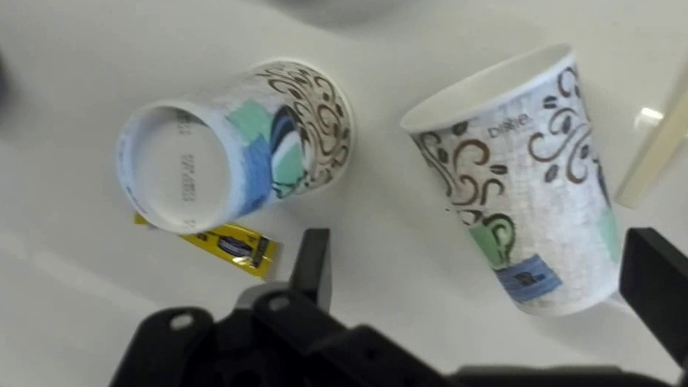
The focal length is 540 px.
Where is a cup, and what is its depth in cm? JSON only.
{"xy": [501, 129], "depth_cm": 22.6}
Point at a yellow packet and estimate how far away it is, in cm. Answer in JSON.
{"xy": [233, 243], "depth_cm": 37.2}
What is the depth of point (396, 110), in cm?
32.0
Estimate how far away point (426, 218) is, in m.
0.333
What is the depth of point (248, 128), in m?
0.242
